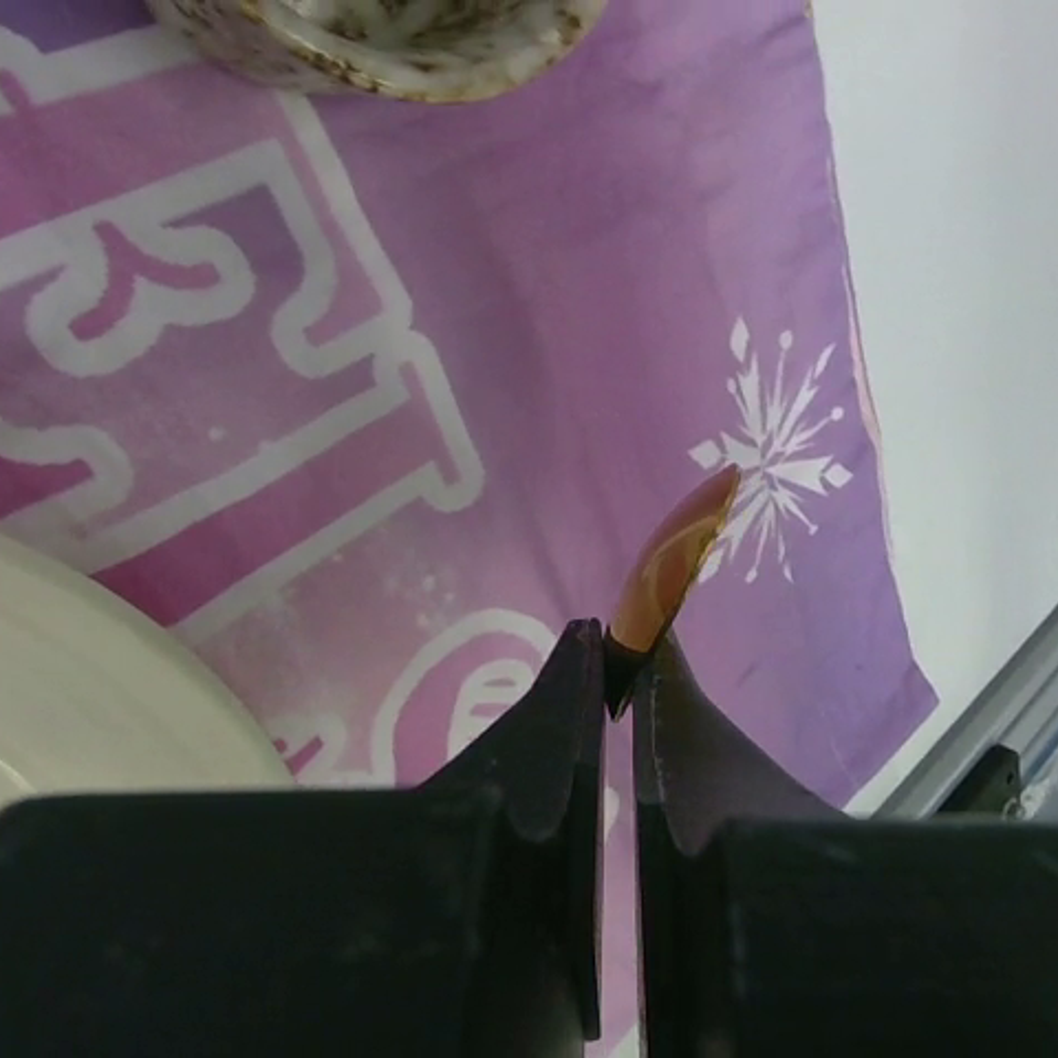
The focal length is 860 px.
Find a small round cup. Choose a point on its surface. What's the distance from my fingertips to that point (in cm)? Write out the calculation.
Where the fingertips would meet: at (618, 641), depth ≈ 14.9 cm
Small round cup: at (325, 34), depth ≈ 10.0 cm
Ahead = object depth − fingertip depth = 10.0 − 14.9 = -4.9 cm
Right of the fingertips ≈ -3.5 cm
Down from the fingertips ≈ -7.7 cm
Distance = √(ahead² + right² + down²) = √((-4.9)² + (-3.5)² + (-7.7)²) = 9.8 cm
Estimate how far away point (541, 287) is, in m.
0.168
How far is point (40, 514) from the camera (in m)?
0.123
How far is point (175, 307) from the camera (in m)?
0.127
